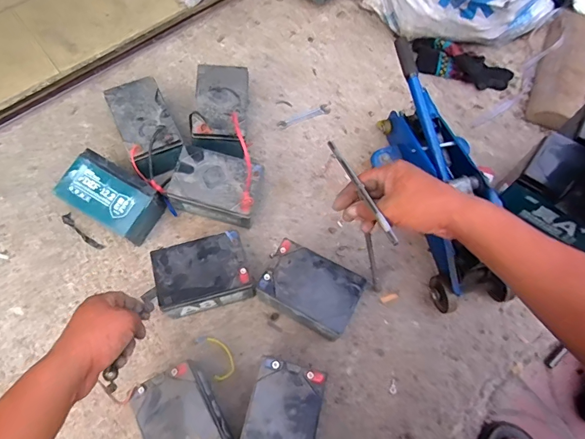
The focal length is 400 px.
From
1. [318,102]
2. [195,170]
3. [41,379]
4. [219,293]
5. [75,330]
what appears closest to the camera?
[41,379]

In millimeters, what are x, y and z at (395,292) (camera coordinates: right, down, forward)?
(182, 130, 726)

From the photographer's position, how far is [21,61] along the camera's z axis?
0.849m

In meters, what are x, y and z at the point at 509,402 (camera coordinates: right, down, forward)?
(0.364, 0.311, 0.703)

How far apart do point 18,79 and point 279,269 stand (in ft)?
2.367

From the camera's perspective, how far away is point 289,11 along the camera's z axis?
932mm

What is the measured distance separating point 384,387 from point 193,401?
0.307 meters

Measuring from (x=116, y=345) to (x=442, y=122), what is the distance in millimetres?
632

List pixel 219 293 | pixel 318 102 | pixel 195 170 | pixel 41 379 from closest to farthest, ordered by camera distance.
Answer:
1. pixel 41 379
2. pixel 219 293
3. pixel 195 170
4. pixel 318 102

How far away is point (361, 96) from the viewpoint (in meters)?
0.889

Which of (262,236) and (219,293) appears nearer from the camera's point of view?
(219,293)

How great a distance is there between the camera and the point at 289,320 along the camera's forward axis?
2.279 ft

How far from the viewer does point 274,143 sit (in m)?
0.826

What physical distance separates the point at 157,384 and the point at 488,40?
3.170 feet

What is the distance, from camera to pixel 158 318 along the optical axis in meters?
0.687

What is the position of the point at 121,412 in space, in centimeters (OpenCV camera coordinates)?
(-28.1, 31.6, 63.0)

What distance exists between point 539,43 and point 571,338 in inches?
33.30

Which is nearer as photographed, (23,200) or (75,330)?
(75,330)

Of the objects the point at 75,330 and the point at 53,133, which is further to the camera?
the point at 53,133

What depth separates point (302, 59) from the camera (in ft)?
2.947

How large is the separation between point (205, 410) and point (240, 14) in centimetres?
83.0

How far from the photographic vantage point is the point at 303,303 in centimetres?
60.7

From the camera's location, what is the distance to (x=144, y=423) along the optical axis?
1.741 feet
